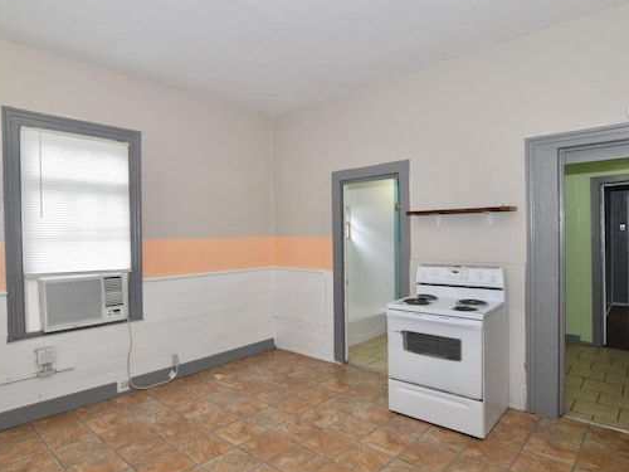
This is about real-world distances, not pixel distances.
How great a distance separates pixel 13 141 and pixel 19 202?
443mm

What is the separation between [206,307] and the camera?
13.5 ft

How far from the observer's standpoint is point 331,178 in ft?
14.2

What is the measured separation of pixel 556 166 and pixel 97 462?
3.70 meters

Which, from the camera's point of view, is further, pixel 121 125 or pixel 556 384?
pixel 121 125

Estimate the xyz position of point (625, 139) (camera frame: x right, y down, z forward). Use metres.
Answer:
(2.06, -0.64, 2.70)

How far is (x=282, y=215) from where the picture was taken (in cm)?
481

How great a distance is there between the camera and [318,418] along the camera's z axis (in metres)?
3.00

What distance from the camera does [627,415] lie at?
2920mm

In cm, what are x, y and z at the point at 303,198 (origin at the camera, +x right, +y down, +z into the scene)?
(-12, -43, 459)

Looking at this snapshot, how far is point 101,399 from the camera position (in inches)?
131

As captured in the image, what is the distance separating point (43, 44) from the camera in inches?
119

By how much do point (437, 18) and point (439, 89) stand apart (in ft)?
2.57

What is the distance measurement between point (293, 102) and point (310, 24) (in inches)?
63.2

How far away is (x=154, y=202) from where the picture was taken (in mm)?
3746

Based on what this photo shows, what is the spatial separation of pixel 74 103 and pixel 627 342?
639 centimetres

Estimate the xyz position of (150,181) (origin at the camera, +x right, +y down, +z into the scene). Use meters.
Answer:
(-1.54, -0.50, 3.72)

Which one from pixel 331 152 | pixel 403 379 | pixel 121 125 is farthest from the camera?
pixel 331 152

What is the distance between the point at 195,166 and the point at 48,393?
237 cm

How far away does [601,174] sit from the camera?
4653 millimetres

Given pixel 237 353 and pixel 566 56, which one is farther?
pixel 237 353

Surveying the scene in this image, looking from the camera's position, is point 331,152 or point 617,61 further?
point 331,152

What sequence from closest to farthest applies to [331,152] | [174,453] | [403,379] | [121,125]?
1. [174,453]
2. [403,379]
3. [121,125]
4. [331,152]
